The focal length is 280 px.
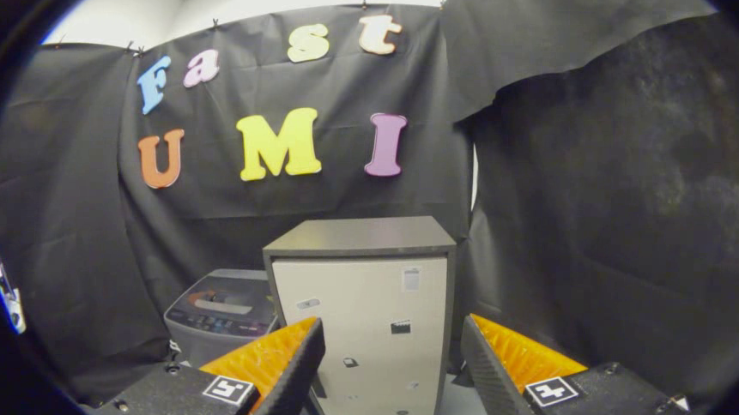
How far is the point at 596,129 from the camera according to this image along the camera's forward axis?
0.456 metres

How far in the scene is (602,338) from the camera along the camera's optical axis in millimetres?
441

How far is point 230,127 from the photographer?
679 millimetres

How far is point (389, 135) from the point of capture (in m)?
0.703

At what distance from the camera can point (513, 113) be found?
24.93 inches

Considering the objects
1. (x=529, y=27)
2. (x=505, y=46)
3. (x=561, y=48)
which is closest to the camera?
(x=561, y=48)

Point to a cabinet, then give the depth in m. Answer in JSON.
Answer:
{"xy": [370, 330], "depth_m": 0.441}

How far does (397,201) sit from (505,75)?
0.519 m

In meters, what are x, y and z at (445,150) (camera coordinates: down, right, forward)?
(-0.179, 0.204, 0.715)

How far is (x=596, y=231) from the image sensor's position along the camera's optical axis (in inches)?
19.85

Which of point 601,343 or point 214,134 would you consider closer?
point 601,343

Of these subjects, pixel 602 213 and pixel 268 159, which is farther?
pixel 268 159

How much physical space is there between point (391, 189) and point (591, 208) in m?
0.535

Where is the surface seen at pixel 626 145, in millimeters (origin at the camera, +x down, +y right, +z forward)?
(-159, 535, 373)

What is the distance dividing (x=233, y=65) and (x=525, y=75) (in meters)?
0.828

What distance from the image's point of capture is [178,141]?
680mm

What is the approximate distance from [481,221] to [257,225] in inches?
25.61

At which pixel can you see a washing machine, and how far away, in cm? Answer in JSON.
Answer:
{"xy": [221, 317], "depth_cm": 47.7}

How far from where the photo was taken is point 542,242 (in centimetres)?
65.3
